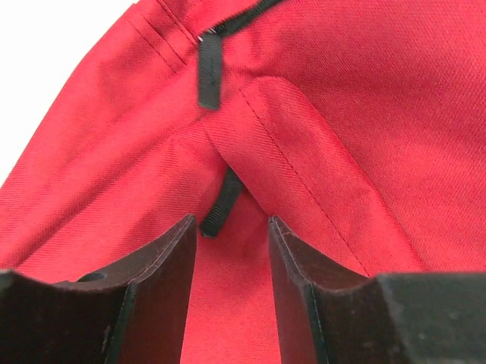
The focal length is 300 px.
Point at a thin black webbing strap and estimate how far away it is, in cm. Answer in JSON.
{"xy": [230, 191], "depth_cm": 15.9}
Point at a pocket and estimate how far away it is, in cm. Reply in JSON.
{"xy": [269, 133], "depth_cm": 14.5}
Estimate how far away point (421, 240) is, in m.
0.15
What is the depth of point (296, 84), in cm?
14.8
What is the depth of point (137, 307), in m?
0.07
